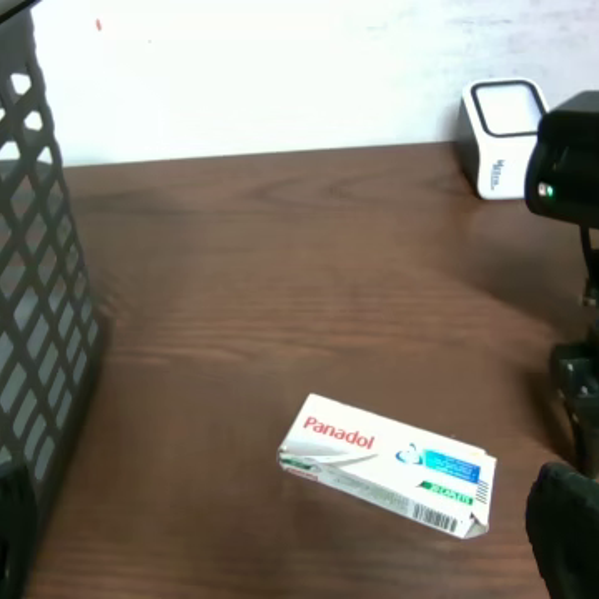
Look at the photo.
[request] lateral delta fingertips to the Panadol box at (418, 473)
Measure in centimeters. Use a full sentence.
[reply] Compared with the fingertips, the Panadol box at (418, 473) sits off to the side by 8.4 centimeters right.
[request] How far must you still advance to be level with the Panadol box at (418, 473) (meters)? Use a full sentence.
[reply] Moving straight along its axis, the tool tip reaches the level of the Panadol box at (418, 473) after 0.177 meters.
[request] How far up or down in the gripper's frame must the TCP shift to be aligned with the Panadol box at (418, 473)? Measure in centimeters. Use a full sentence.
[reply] In the gripper's own frame, the vertical correction needed to align with the Panadol box at (418, 473) is 16.6 centimeters down.
